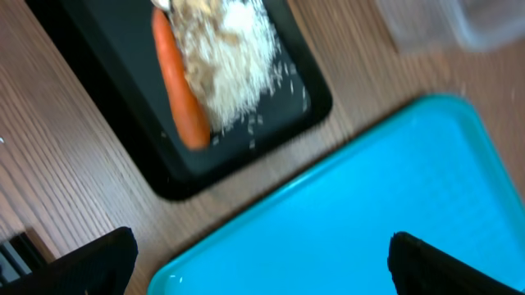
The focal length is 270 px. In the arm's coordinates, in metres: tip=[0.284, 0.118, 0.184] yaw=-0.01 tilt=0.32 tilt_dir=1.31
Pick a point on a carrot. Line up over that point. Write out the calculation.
Carrot: pixel (190, 119)
Spot straight below the gripper: (248, 154)
Gap right in the image ≈ -0.053 m
Gap up in the image ≈ 0.037 m
Image right, in the arm's axes = (cos(yaw), sin(yaw)) = (cos(-0.01), sin(-0.01)) = (1.000, -0.010)
Image up, in the arm's axes = (-sin(yaw), cos(yaw)) = (0.010, 1.000)
Move = gap right × image right + gap up × image up = -0.053 × (1.000, -0.010) + 0.037 × (0.010, 1.000) = (-0.053, 0.038) m
New position = tip + move = (0.284, 0.118) + (-0.053, 0.038) = (0.231, 0.156) m
Length of the move = √((-0.053)² + 0.038²) = 0.065 m
Lined up before the move (within 0.02 m)? 0.065 ≥ 0.02, so no
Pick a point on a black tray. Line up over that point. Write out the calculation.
Black tray: pixel (97, 29)
Spot straight below the gripper: (248, 154)
Gap right in the image ≈ -0.146 m
Gap up in the image ≈ 0.122 m
Image right, in the arm's axes = (cos(yaw), sin(yaw)) = (cos(-0.01), sin(-0.01)) = (1.000, -0.010)
Image up, in the arm's axes = (-sin(yaw), cos(yaw)) = (0.010, 1.000)
Move = gap right × image right + gap up × image up = -0.146 × (1.000, -0.010) + 0.122 × (0.010, 1.000) = (-0.145, 0.123) m
New position = tip + move = (0.284, 0.118) + (-0.145, 0.123) = (0.139, 0.241) m
Length of the move = √((-0.145)² + 0.123²) = 0.190 m
Lined up before the move (within 0.02 m)? 0.190 ≥ 0.02, so no
